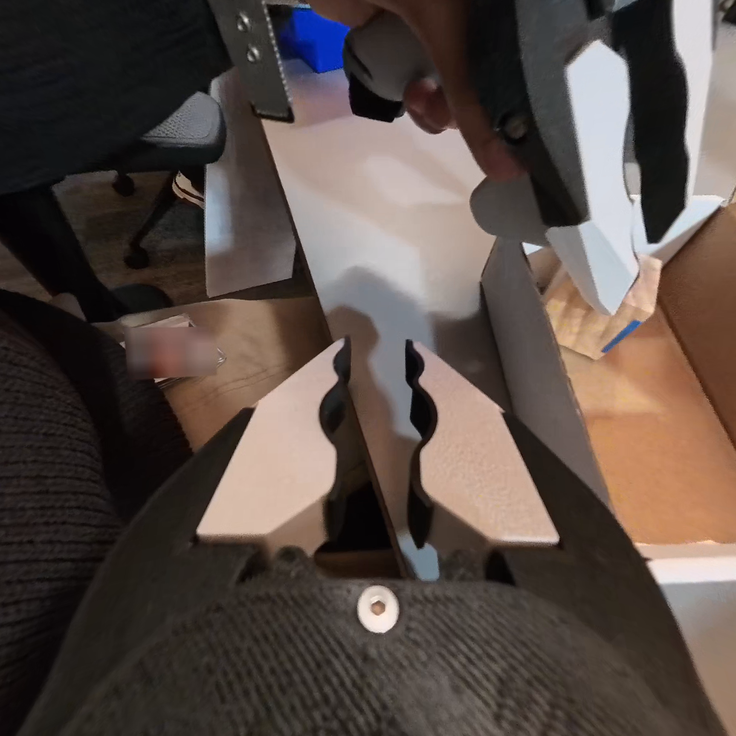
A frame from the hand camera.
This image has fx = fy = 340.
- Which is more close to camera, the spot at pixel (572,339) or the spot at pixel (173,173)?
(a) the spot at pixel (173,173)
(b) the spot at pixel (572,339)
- (b) the spot at pixel (572,339)
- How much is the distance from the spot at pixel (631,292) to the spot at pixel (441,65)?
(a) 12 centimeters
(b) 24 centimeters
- (a) 12 centimeters
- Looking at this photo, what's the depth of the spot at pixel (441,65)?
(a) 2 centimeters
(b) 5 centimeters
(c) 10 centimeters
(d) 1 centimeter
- (c) 10 centimeters
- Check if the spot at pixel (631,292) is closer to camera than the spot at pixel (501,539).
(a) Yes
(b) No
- (b) No
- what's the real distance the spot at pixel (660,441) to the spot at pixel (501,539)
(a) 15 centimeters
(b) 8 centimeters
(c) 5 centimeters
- (a) 15 centimeters
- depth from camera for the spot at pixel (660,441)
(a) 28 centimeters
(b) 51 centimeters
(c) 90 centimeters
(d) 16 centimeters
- (d) 16 centimeters
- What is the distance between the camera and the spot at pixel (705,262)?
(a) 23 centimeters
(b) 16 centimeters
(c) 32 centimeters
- (b) 16 centimeters
